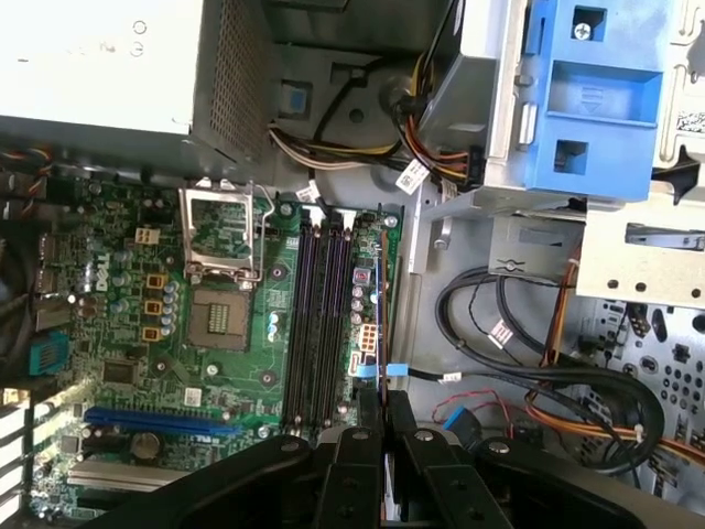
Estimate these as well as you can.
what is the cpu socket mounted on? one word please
motherboard
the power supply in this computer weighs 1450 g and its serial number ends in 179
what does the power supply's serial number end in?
the power supply's serial number ends in 179.
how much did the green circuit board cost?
can't tell from the photo
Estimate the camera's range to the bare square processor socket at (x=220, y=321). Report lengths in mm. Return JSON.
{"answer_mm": 303}
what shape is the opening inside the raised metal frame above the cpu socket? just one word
rectangular
